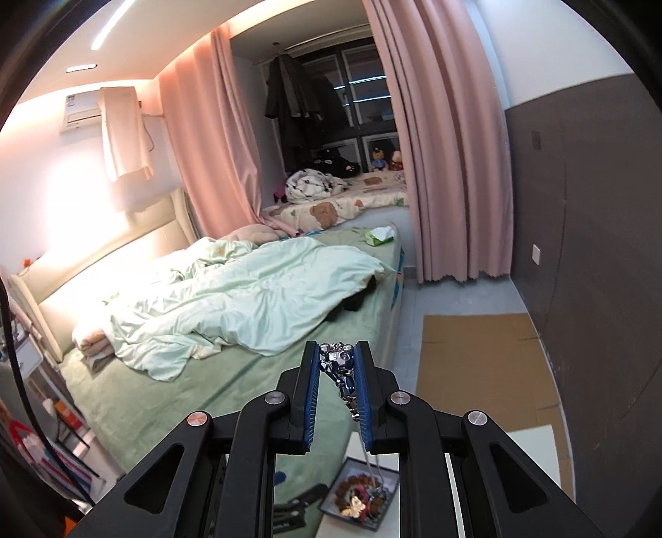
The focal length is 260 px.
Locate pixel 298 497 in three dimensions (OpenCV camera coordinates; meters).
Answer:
(-0.040, 0.232, 0.204)

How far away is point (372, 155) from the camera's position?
7.752 ft

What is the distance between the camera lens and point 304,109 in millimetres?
1766

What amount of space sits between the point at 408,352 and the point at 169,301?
1.240m

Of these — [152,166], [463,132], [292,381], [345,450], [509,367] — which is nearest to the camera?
[292,381]

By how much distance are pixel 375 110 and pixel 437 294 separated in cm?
189.5

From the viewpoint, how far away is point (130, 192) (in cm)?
159.4

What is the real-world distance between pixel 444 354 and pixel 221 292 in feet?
3.759

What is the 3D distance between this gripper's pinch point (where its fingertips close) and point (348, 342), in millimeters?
644

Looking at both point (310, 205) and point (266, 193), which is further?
point (266, 193)

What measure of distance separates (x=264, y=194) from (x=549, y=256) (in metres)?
2.152

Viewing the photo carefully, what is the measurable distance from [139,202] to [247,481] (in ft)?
8.247

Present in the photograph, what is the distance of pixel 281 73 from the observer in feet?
5.100

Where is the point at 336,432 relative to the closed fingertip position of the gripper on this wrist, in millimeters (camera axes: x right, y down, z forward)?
(3, 284, 359)

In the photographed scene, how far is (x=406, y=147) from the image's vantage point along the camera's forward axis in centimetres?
131.4

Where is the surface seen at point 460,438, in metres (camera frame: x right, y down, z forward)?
(0.039, 0.048, 0.062)

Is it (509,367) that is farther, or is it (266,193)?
(266,193)

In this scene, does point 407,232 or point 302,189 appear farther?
point 302,189

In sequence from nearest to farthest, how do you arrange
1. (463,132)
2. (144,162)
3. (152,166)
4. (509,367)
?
1. (509,367)
2. (463,132)
3. (144,162)
4. (152,166)

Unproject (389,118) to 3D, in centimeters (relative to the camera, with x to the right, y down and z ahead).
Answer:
(55.3, -166.0, 211.2)

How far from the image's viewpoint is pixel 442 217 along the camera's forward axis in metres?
1.474

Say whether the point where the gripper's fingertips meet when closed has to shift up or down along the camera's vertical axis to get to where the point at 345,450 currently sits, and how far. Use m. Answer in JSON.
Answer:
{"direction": "down", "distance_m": 0.311}

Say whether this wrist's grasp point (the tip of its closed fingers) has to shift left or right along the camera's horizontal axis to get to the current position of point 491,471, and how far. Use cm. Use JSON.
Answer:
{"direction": "right", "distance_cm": 4.0}

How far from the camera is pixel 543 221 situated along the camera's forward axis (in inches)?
36.96

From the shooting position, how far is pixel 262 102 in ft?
6.314

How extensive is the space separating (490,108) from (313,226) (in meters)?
1.506

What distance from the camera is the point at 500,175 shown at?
120.4 cm
